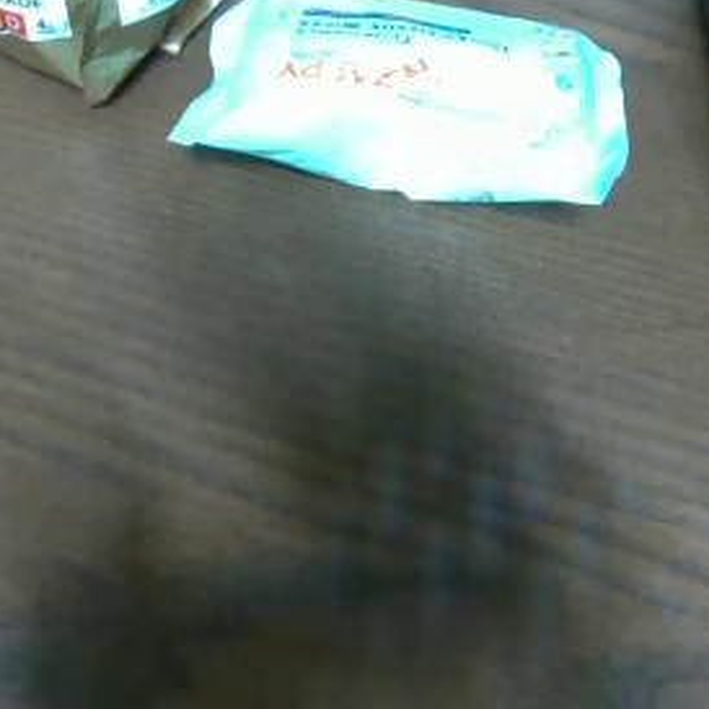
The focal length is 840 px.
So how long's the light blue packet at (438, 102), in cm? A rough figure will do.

13 centimeters

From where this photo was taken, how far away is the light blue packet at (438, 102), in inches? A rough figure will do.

9 inches

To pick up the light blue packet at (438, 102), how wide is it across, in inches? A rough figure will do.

2 inches

